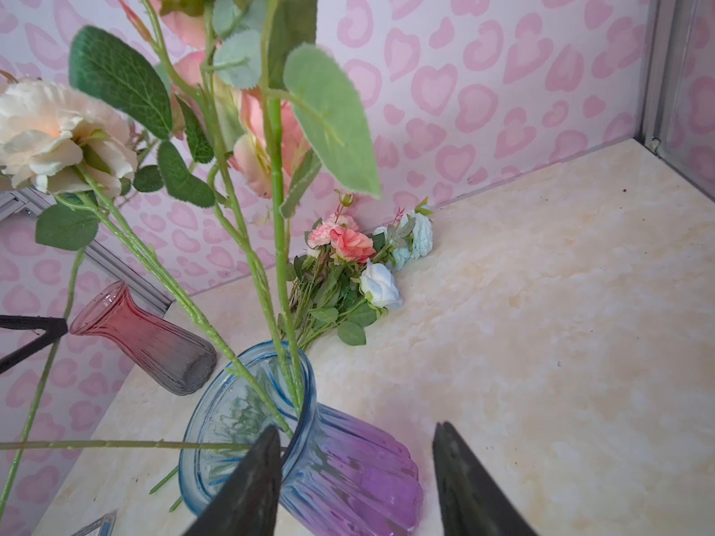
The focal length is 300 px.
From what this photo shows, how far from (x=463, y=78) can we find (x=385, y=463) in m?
0.515

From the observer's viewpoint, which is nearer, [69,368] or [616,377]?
[616,377]

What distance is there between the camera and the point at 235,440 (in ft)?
0.694

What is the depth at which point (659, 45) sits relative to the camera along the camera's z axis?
0.417 metres

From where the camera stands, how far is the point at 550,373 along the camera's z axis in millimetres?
325

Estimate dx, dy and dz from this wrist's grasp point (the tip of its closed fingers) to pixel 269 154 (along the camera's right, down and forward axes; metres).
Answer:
(-0.033, -0.093, 0.025)

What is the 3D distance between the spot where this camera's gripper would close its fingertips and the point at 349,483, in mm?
162

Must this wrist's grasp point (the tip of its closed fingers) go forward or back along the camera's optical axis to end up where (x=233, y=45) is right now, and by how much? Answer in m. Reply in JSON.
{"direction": "forward", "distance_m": 0.020}

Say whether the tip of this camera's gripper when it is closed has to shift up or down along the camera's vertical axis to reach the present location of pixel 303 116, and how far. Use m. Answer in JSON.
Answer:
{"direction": "up", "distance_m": 0.091}

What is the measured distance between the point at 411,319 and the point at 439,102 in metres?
0.342

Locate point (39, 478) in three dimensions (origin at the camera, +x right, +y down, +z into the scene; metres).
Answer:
(-0.659, 0.408, 0.614)

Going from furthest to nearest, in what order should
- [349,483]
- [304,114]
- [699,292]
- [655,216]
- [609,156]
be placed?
[609,156]
[655,216]
[699,292]
[349,483]
[304,114]

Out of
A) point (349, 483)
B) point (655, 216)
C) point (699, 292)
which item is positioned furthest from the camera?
point (655, 216)

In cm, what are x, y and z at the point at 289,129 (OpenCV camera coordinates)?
(-2.8, -5.4, 12.5)

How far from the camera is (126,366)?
80.6 centimetres

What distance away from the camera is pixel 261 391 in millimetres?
216

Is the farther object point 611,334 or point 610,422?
point 611,334

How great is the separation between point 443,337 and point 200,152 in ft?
1.156

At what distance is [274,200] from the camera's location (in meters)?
0.130

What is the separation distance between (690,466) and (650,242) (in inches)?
9.19

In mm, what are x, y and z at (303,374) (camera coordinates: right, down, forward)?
(-33, 62, 186)

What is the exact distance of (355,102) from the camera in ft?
0.246

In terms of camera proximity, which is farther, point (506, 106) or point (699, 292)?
point (506, 106)

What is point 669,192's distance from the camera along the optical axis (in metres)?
0.394

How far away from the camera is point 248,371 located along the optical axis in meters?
0.219

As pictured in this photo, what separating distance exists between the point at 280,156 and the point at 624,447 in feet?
1.164

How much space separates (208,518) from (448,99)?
22.45 inches
